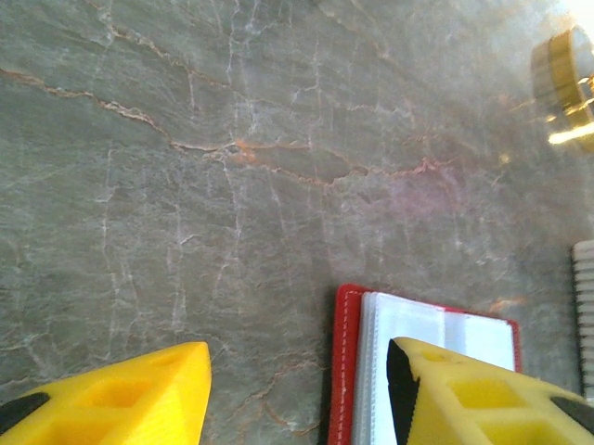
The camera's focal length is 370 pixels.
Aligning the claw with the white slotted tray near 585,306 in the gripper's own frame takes 25.0cm to the right and 13.0cm down.
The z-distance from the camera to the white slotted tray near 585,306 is 31.4cm.
